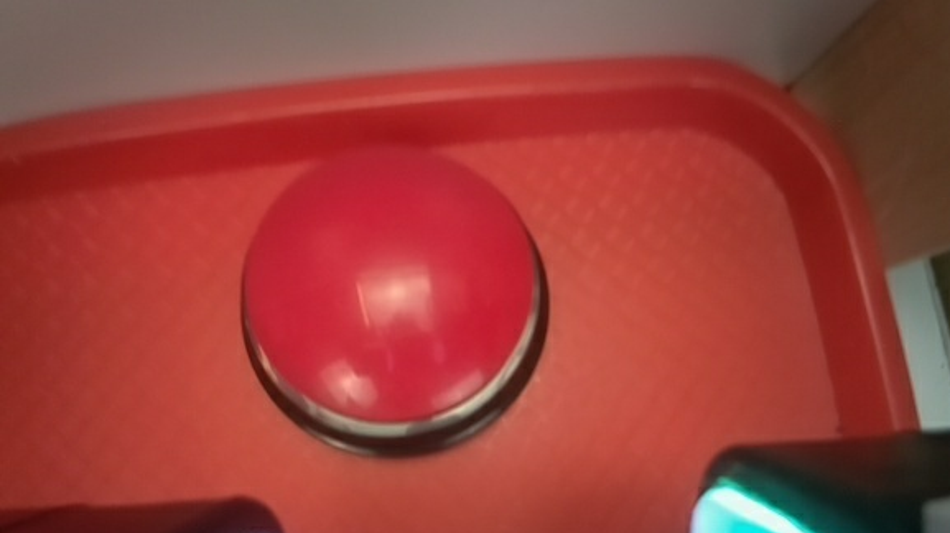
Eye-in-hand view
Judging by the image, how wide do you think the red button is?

7.3 centimetres

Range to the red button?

12.6 centimetres

